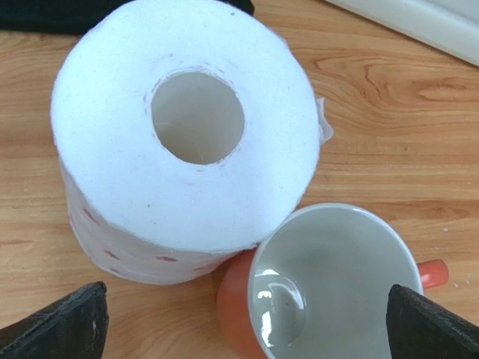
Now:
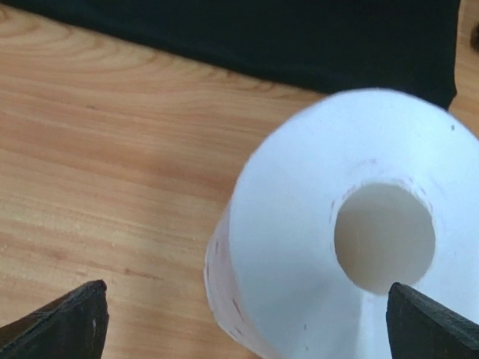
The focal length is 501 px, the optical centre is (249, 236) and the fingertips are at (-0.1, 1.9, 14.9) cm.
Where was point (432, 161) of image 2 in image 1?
[222, 44]
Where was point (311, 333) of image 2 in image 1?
[157, 209]
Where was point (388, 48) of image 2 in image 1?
out of view
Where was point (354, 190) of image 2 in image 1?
[160, 83]
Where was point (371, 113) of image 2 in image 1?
[158, 14]
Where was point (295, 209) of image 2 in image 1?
[111, 110]
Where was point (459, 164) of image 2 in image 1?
[246, 42]
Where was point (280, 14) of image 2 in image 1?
out of view
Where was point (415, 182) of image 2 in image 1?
[212, 65]
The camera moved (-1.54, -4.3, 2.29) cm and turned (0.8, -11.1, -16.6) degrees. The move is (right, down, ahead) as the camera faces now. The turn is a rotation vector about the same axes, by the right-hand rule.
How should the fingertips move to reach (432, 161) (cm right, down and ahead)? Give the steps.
Match in image 1: (222, 44)
Lens distortion: small
Corrected for the turn = (222, 44) rotated by (-0.8, 11.1, 16.6) degrees = (374, 63)
Parallax in y = 63 - 161 = -98 px
Pixels from centre = 63 - 236 = -173 px
Depth = (focal length × move down - pixels from centre × move ahead) / parallax = (501 × (-4.3) - (-173) × 2.29) / (-98) = (-2154.3 - (-396.17)) / (-98) = -1758.13 / (-98) = 17.9 cm
Right of the camera = (x - centre x) × depth / focal length = (432 - 249) × 17.9 / 501 = 6.5 cm
Down from the camera = (y - centre y) × depth / focal length = (161 - 236) × 17.9 / 501 = -2.7 cm
Offset = (right, down, depth) - fingertips = (6.5, -2.7, 17.9) - (-0.1, 1.9, 14.9) = (6.6, -4.6, 3.0) cm
Between the fingers? no
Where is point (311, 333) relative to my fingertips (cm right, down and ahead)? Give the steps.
Match in image 1: (157, 209)
Lens distortion: small
Corrected for the turn = (157, 209) rotated by (-0.8, 11.1, 16.6) degrees = (264, 205)
Parallax in y = 205 - 333 = -128 px
Pixels from centre = 205 - 236 = -31 px
Depth = (focal length × move down - pixels from centre × move ahead) / parallax = (501 × (-4.3) - (-31) × 2.29) / (-128) = (-2154.3 - (-70.99)) / (-128) = -2083.31 / (-128) = 16.3 cm
Right of the camera = (x - centre x) × depth / focal length = (311 - 249) × 16.3 / 501 = 2.0 cm
Down from the camera = (y - centre y) × depth / focal length = (333 - 236) × 16.3 / 501 = 3.2 cm
Offset = (right, down, depth) - fingertips = (2.0, 3.2, 16.3) - (-0.1, 1.9, 14.9) = (2.1, 1.3, 1.4) cm
Between the fingers? maybe
